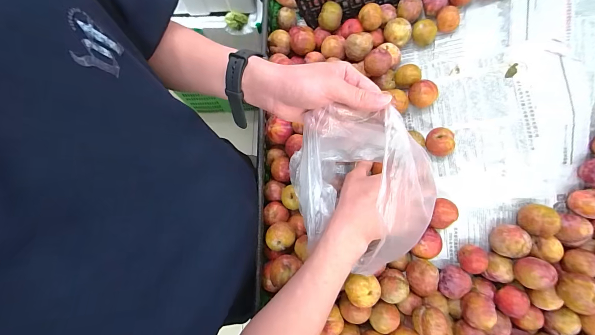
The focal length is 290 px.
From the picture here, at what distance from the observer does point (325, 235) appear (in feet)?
1.143

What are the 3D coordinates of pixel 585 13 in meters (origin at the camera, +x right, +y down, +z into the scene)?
(0.431, -0.231, 0.436)

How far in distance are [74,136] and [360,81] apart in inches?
9.70

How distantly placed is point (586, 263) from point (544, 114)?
21.4 centimetres

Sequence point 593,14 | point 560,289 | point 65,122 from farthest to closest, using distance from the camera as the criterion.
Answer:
1. point 593,14
2. point 560,289
3. point 65,122

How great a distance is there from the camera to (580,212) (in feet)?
1.370

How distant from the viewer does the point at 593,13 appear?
0.432 meters

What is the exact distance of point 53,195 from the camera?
0.164 metres

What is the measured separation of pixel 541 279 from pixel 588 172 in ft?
0.546

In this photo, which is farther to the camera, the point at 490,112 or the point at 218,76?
the point at 490,112

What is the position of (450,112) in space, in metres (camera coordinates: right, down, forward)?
(0.256, -0.092, 0.487)

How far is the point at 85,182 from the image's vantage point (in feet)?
0.597

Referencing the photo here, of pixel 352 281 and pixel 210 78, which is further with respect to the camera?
pixel 352 281

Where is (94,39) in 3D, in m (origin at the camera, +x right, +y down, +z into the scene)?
(-0.142, -0.089, 0.203)

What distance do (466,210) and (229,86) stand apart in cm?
39.5

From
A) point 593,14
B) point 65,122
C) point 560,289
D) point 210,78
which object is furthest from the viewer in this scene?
point 593,14

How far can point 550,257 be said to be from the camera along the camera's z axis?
1.371ft

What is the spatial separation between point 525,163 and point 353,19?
0.371m

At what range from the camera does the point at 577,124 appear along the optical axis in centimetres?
42.1

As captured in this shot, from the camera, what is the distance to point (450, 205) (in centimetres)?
43.0

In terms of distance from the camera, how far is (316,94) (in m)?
0.284

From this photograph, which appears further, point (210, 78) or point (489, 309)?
point (489, 309)

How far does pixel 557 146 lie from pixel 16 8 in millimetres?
601
